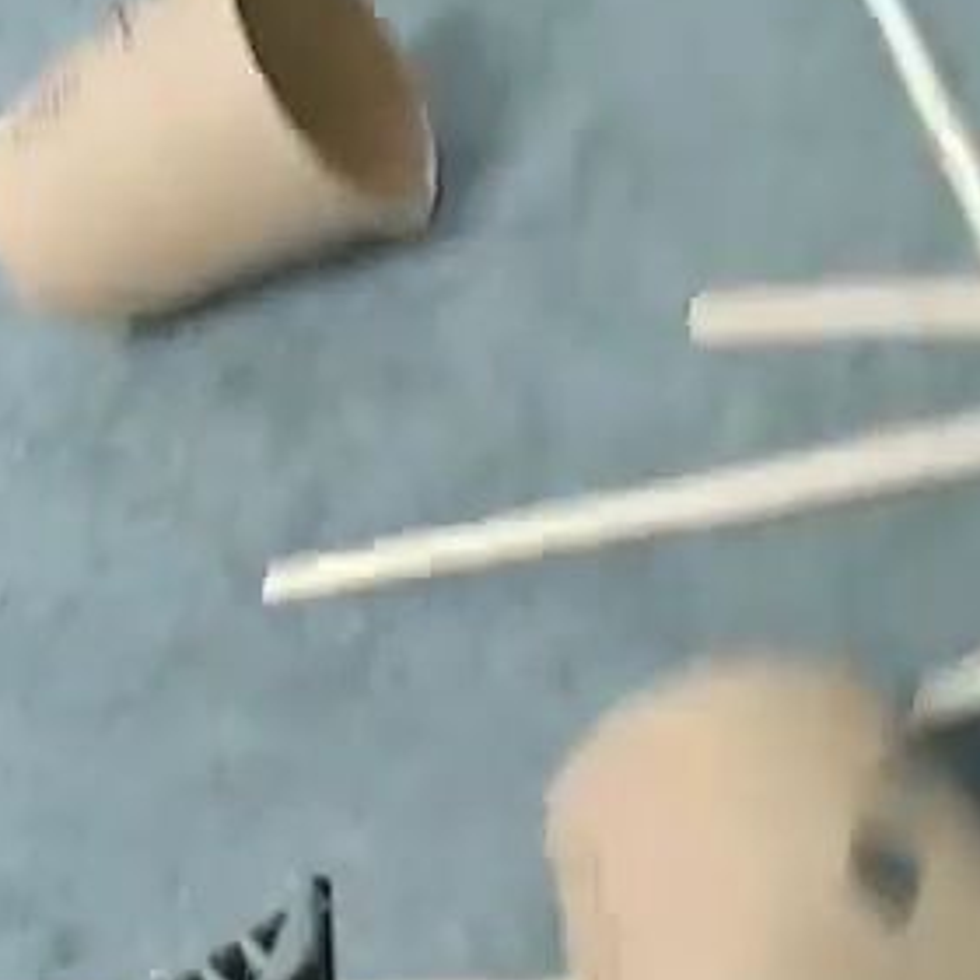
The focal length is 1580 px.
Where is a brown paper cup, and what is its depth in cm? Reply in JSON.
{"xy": [232, 134], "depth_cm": 32.9}
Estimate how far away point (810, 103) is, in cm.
31.4
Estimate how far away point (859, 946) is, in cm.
17.5
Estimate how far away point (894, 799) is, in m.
0.192
